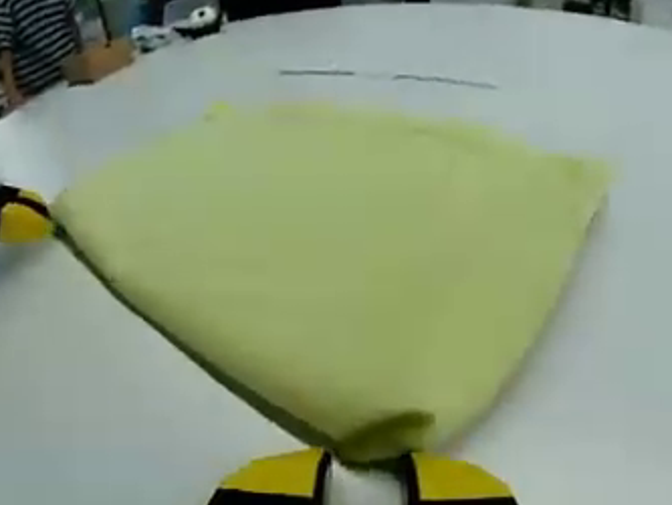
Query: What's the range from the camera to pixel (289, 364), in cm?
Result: about 14.4cm
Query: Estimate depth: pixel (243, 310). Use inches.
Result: about 6.7in
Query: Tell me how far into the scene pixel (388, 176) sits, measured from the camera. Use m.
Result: about 0.233m
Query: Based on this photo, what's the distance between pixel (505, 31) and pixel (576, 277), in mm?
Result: about 554mm
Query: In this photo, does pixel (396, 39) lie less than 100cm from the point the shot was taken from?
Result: yep
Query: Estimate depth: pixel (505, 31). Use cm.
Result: about 55.9cm
